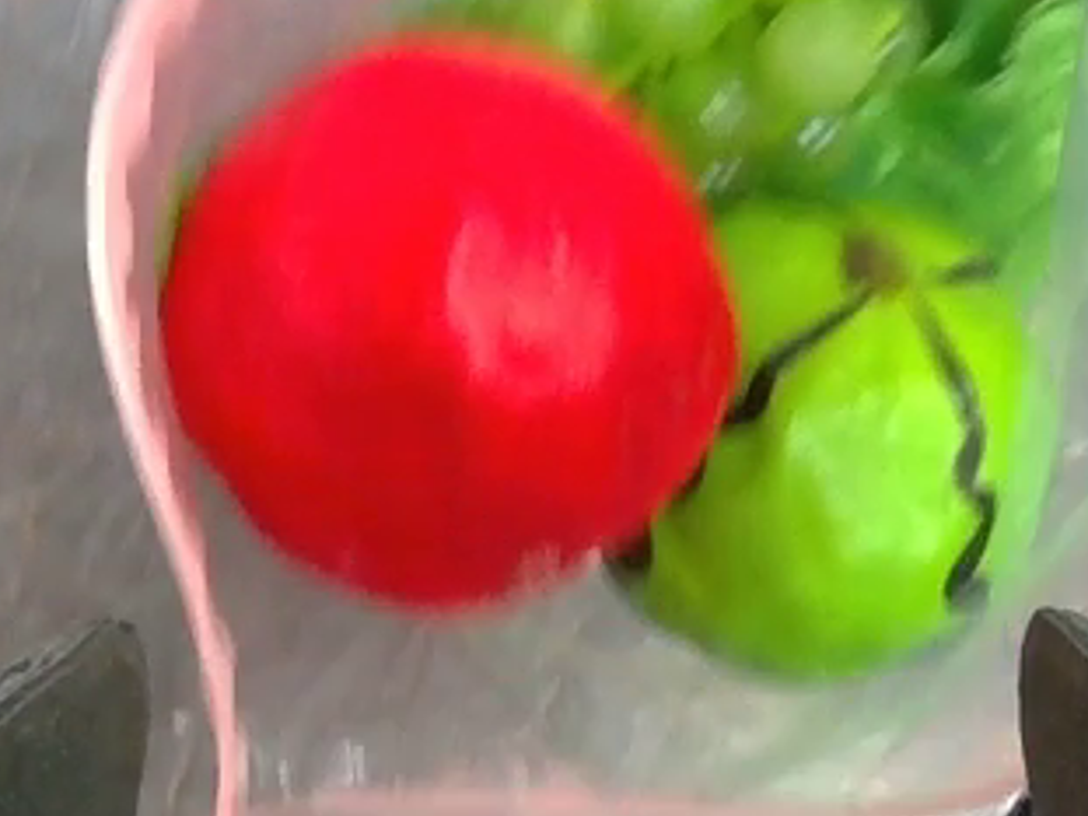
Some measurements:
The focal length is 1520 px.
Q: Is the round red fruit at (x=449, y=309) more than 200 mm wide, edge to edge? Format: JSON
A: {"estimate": false}
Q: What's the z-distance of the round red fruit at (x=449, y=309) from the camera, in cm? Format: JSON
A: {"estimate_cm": 17.3}
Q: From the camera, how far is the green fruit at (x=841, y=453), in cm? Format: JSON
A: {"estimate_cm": 21.6}
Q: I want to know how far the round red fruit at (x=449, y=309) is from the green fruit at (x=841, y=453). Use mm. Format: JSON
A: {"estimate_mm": 69}
